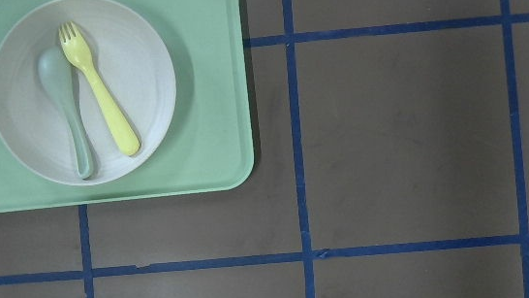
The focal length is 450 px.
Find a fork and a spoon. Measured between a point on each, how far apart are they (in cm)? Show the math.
Fork: at (76, 49), depth ≈ 47.8 cm
Spoon: at (54, 68), depth ≈ 48.8 cm
Gap in the image plane ≈ 3.3 cm
Depth gap = 48.8 - 47.8 = 1.0 cm
Total distance = √(gap in the image plane² + depth gap²) = √(3.3² + 1.0²) = 3.4 cm
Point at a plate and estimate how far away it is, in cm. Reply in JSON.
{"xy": [130, 51], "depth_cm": 49.0}
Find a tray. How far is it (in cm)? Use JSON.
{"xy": [190, 3], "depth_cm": 48.8}
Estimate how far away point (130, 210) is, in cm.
49.5
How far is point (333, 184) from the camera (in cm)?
49.1
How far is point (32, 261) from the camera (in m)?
0.50
